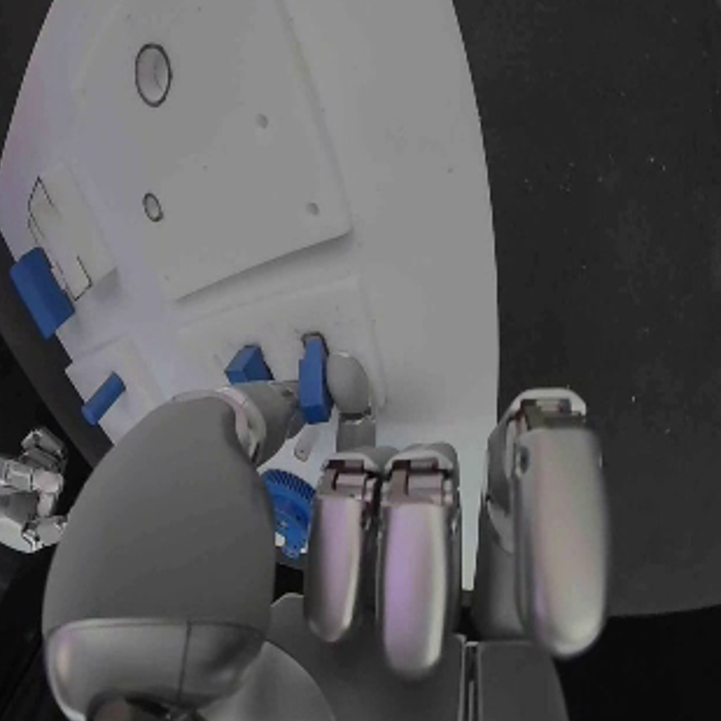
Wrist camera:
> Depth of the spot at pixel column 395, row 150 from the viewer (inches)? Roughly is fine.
4 inches
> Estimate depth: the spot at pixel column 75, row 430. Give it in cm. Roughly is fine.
38 centimeters
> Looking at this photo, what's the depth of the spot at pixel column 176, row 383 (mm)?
203 millimeters
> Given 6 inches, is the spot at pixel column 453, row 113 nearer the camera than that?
yep
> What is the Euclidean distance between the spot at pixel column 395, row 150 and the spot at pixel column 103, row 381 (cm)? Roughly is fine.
27 centimeters
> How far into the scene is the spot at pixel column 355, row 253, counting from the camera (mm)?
125 millimeters
